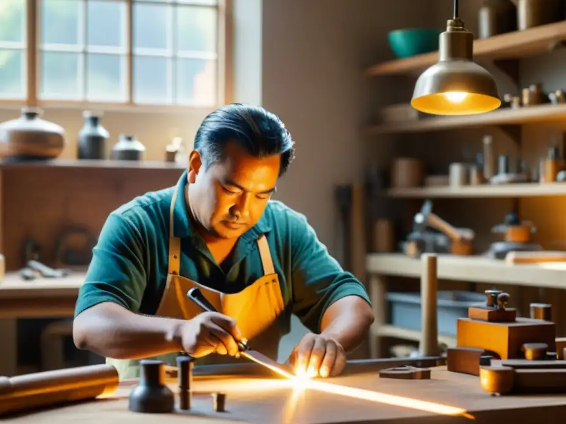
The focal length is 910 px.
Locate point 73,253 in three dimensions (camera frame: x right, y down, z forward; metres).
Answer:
(-1.28, 0.26, 5.58)

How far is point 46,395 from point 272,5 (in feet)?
12.9

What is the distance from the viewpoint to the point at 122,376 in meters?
2.92

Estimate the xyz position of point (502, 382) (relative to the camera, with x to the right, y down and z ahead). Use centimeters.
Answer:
(54, 42, 221)

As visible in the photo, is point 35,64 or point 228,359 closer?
point 228,359

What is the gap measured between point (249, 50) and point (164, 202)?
9.64 feet

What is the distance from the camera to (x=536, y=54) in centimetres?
505

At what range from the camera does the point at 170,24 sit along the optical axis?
583 cm

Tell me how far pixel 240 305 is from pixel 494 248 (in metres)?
2.32

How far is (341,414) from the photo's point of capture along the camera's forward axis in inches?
78.9

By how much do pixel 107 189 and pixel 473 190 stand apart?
2.24 metres

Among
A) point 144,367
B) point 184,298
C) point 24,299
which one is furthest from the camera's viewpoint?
point 24,299

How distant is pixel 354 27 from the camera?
5876 millimetres

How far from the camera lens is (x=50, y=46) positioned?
18.4 ft

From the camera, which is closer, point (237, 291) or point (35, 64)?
point (237, 291)

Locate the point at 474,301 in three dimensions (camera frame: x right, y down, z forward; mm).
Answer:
(1055, 493, 4998)

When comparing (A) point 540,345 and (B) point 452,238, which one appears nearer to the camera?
(A) point 540,345

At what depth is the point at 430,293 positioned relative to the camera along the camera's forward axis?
3.10 meters

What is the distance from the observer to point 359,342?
2.80m

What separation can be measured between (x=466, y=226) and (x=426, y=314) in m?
2.75

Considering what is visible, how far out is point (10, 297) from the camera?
4669 millimetres

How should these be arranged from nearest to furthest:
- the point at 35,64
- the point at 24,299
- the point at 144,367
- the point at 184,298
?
the point at 144,367 → the point at 184,298 → the point at 24,299 → the point at 35,64

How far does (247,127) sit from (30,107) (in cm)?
314
